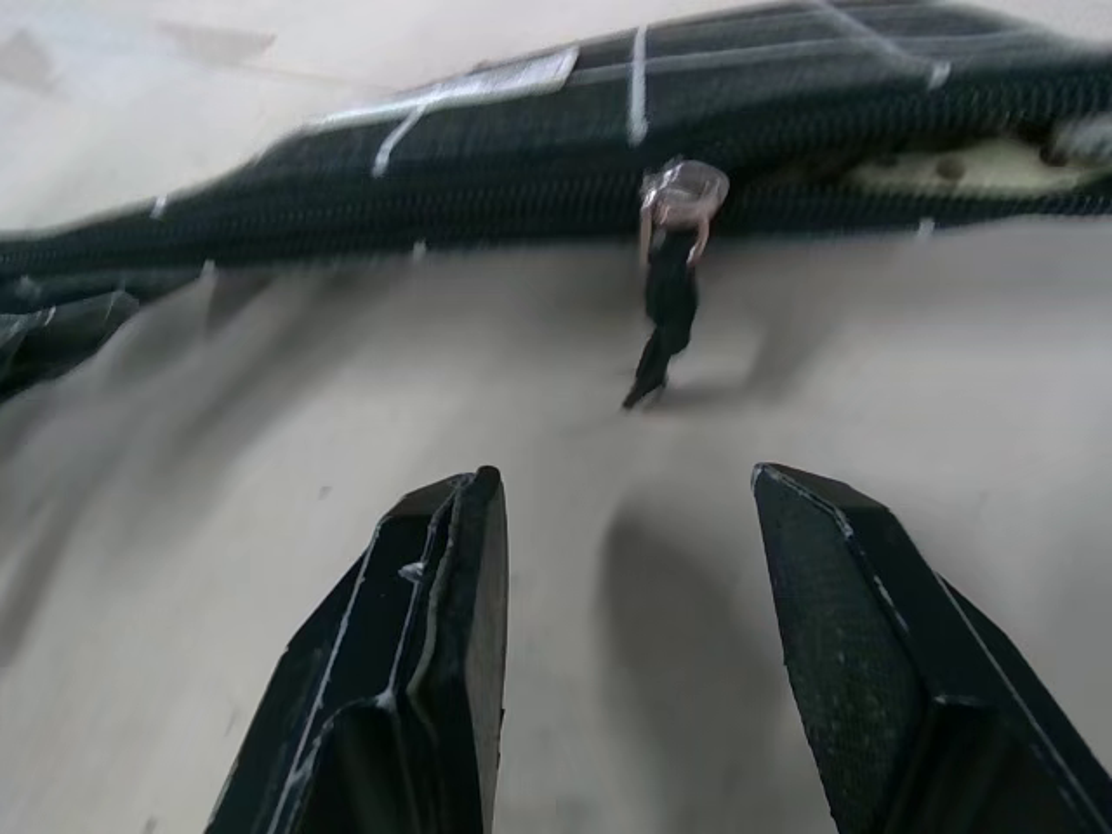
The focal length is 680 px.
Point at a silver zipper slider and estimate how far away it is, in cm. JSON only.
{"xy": [685, 191], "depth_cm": 10.4}
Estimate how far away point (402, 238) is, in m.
0.135
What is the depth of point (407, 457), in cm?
15.2
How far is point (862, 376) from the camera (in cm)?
12.8
